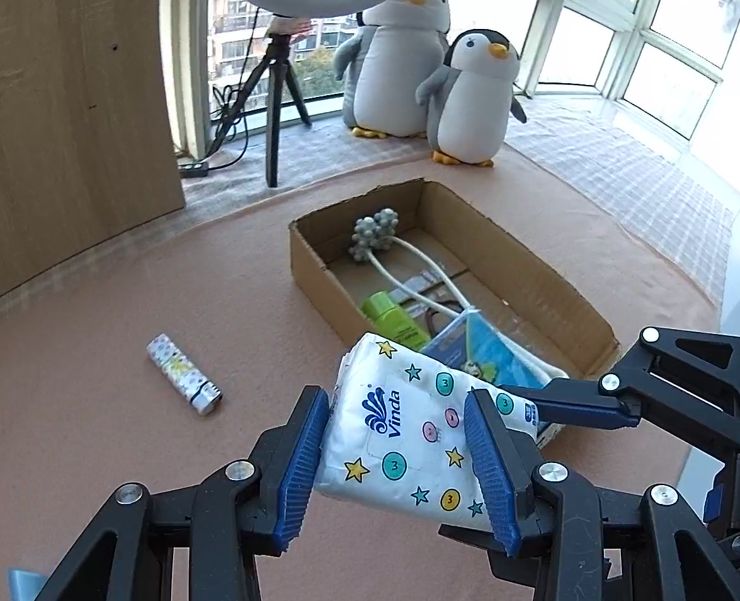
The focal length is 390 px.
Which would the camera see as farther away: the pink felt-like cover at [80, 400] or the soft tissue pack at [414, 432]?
The pink felt-like cover is the more distant one.
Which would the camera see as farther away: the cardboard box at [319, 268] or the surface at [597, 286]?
The surface at [597, 286] is the more distant one.
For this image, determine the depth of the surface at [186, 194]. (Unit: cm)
It's about 43.5 cm away.
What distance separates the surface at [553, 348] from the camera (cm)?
33.5 cm.
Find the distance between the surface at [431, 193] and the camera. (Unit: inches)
It's roughly 15.6 in from the lens.
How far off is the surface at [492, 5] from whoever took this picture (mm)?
The surface at [492, 5] sits about 680 mm away.
